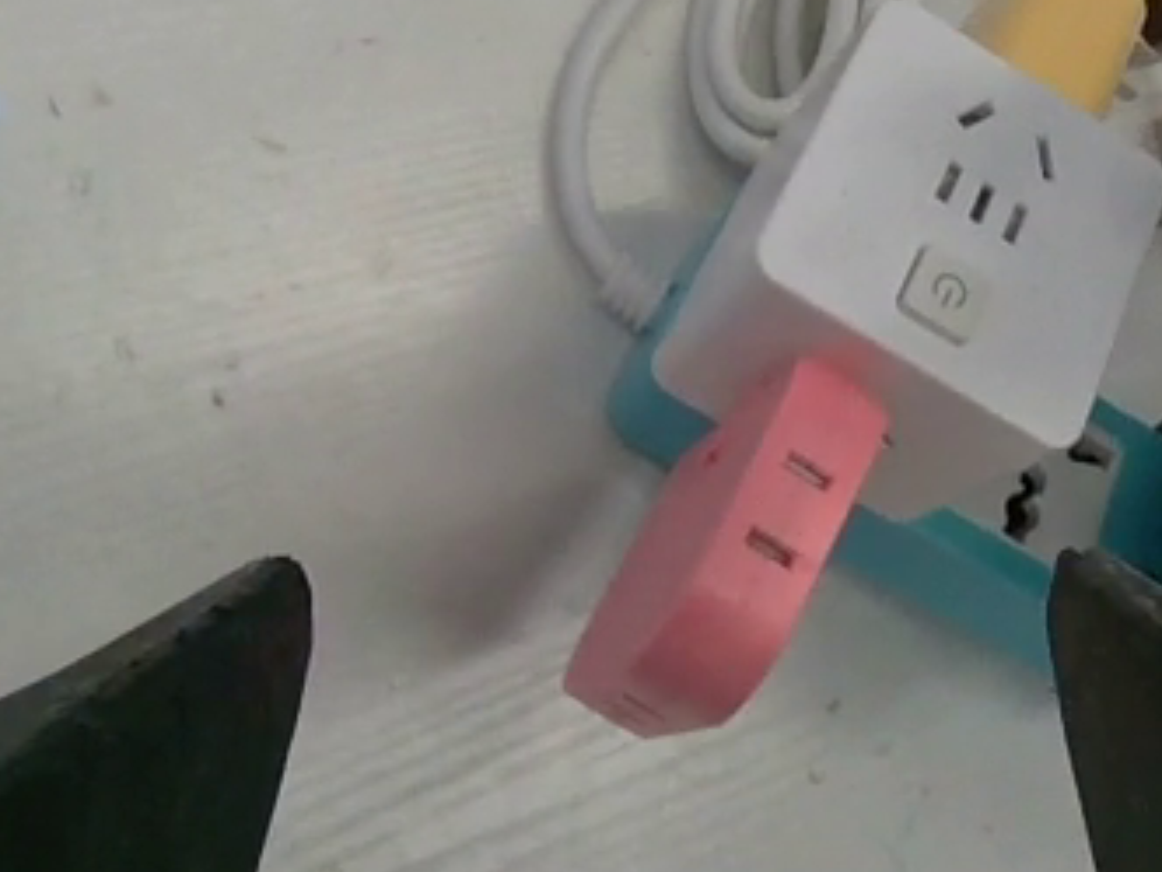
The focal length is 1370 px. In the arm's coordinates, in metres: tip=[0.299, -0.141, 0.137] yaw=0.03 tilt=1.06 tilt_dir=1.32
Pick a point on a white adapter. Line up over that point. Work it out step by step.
White adapter: pixel (939, 232)
Going straight down, the gripper lands at: (409, 567)
Gap right in the image ≈ 0.056 m
Gap up in the image ≈ 0.050 m
Image right, in the arm's axes = (cos(yaw), sin(yaw)) = (cos(0.03), sin(0.03)) = (1.000, 0.030)
Image up, in the arm's axes = (-sin(yaw), cos(yaw)) = (-0.030, 1.000)
Move = gap right · image right + gap up · image up = 0.056 · (1.000, 0.030) + 0.050 · (-0.030, 1.000) = (0.054, 0.052) m
Goal = tip + move = (0.299, -0.141) + (0.054, 0.052) = (0.353, -0.089) m
Length of the move = √(0.054² + 0.052²) = 0.075 m
Lined up before moving (within 0.02 m)? 0.075 ≥ 0.02, so no
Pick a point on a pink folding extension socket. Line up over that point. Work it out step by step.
Pink folding extension socket: pixel (691, 625)
Going straight down, the gripper lands at: (409, 567)
Gap right in the image ≈ 0.016 m
Gap up in the image ≈ -0.007 m
Image right, in the arm's axes = (cos(yaw), sin(yaw)) = (cos(0.03), sin(0.03)) = (1.000, 0.030)
Image up, in the arm's axes = (-sin(yaw), cos(yaw)) = (-0.030, 1.000)
Move = gap right · image right + gap up · image up = 0.016 · (1.000, 0.030) + (-0.007) · (-0.030, 1.000) = (0.016, -0.007) m
Goal = tip + move = (0.299, -0.141) + (0.016, -0.007) = (0.315, -0.148) m
Length of the move = √(0.016² + (-0.007)²) = 0.017 m
Lined up before moving (within 0.02 m)? 0.017 < 0.02, so yes
